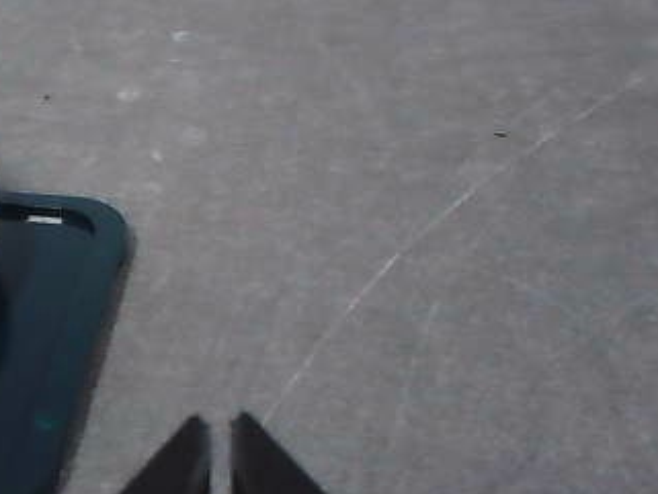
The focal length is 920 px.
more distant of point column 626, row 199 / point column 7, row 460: point column 626, row 199
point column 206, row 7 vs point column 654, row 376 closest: point column 654, row 376
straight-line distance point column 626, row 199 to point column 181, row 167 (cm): 19
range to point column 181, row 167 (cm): 40
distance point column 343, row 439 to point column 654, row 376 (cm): 11
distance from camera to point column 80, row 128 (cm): 42
